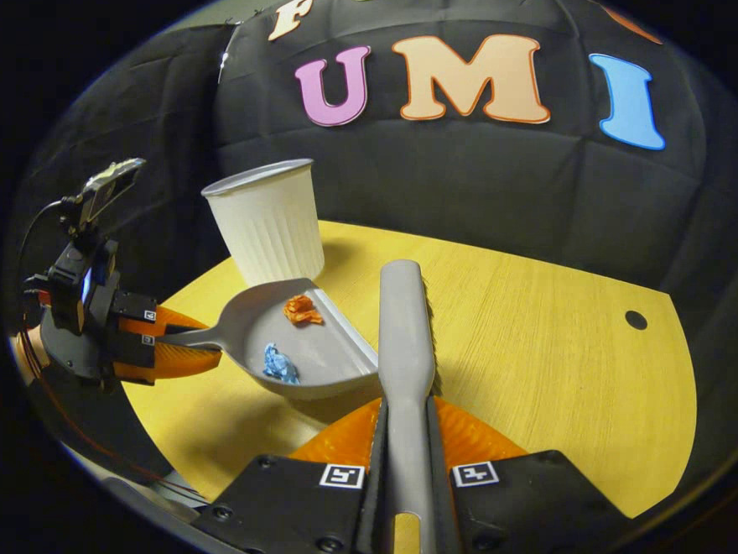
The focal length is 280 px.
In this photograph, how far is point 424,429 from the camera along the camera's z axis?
3.90 inches

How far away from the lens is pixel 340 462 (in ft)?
0.245

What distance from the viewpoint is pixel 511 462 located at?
5.6 centimetres

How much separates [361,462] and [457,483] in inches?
1.47

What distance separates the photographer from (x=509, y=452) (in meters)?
0.068

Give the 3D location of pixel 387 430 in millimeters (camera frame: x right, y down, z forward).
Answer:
(6, 77, 101)

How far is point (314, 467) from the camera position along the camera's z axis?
66 mm

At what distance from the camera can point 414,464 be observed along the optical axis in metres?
0.083

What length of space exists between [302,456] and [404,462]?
0.136ft

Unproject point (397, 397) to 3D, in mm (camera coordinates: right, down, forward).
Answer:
(12, 65, 115)

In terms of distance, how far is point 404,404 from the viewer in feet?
0.362

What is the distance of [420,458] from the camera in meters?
0.086

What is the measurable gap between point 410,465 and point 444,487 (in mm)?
34

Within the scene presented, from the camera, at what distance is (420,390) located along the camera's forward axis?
0.117 meters

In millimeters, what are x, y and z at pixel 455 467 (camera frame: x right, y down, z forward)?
(25, 69, 62)
